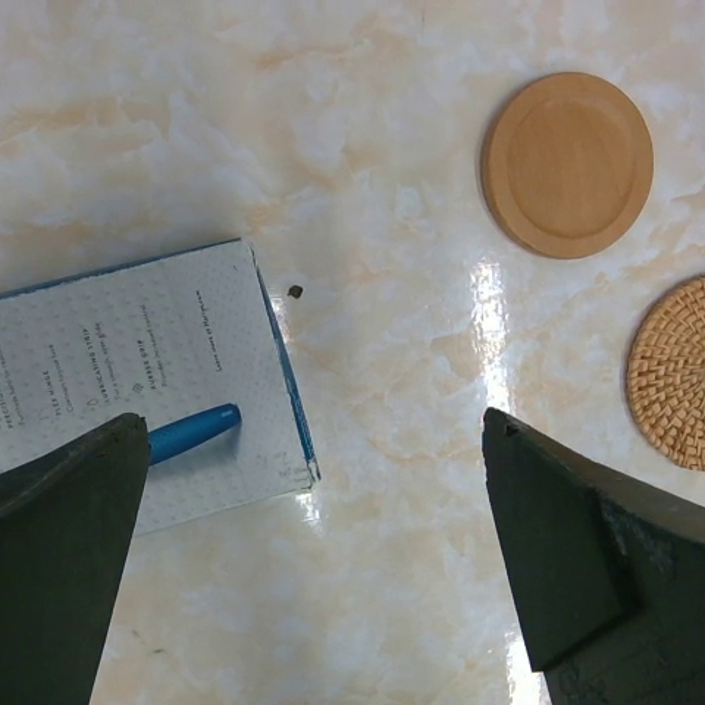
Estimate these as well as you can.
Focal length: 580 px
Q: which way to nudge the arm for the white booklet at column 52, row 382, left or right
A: left
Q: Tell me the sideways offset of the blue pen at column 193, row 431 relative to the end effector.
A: 50 mm left
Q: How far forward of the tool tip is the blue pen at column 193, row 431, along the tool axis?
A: 49 mm
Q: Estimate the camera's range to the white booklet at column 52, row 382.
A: 232 mm
